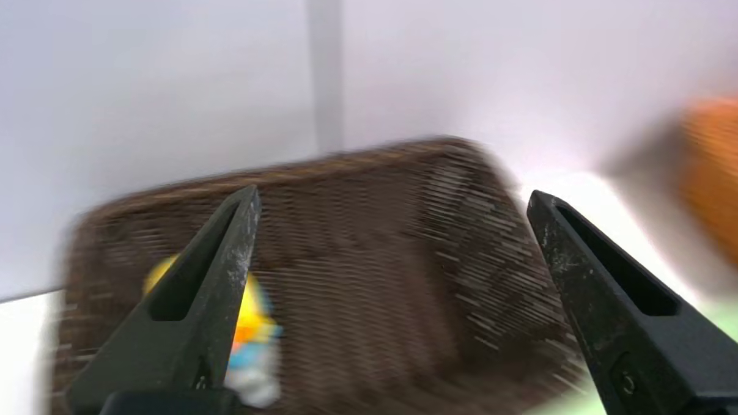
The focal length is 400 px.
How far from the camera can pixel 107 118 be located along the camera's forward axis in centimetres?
22.7

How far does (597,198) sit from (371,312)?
0.28 meters

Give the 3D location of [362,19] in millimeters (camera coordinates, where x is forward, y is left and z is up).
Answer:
(224, 4, 107)

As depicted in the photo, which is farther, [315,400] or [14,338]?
[14,338]

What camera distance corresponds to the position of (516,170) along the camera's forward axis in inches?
15.89

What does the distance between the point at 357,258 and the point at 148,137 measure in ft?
0.63

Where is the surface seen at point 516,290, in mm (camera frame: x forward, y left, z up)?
(276, -104, -58)

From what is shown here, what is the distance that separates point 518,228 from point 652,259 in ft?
0.68

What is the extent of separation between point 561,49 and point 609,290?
25.8cm

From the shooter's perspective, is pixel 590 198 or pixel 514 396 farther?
pixel 590 198

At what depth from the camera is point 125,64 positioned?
0.672ft

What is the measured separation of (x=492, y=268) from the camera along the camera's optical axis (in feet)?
0.98

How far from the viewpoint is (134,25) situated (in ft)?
0.63

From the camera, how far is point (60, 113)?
0.22 meters

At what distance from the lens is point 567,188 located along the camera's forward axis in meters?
0.43

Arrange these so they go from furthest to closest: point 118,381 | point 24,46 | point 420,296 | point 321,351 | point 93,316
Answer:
point 420,296, point 321,351, point 93,316, point 24,46, point 118,381

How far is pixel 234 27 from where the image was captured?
8.13 inches

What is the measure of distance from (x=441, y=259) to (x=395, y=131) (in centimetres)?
12.6

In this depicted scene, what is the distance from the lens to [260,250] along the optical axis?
33.2 cm

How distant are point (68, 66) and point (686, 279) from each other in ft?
1.65

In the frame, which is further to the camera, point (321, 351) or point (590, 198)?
point (590, 198)

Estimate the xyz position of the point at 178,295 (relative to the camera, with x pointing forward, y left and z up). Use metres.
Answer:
(0.083, 0.041, -0.019)

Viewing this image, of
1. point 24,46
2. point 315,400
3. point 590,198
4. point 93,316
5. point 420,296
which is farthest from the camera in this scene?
point 590,198
